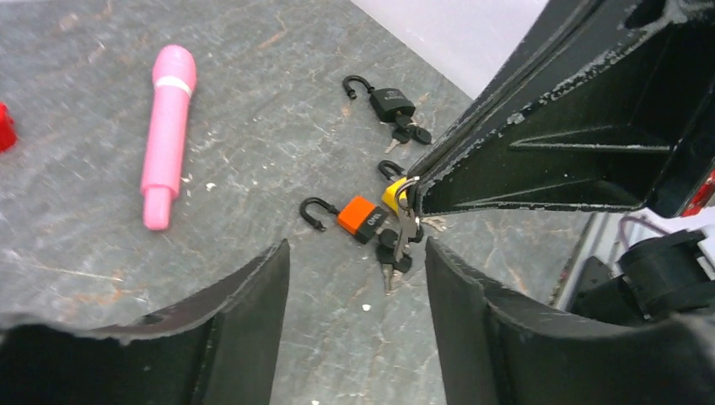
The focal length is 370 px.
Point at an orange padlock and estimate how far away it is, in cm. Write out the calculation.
Position in the image: (361, 217)
Endpoints: (302, 201), (381, 225)
Span in the image = √((381 - 302)² + (225 - 201)²) = 83 px
Physical span ≈ 9.0 cm
Distance from the camera = focal length · physical span / span in the image = 370 · 9.0 / 83 = 40.1 cm
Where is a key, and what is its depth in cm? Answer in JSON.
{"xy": [400, 137], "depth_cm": 53.1}
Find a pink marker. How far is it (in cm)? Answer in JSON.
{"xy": [174, 67], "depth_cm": 40.3}
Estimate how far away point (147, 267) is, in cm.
31.1
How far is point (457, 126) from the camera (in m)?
0.12
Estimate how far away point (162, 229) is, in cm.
32.6
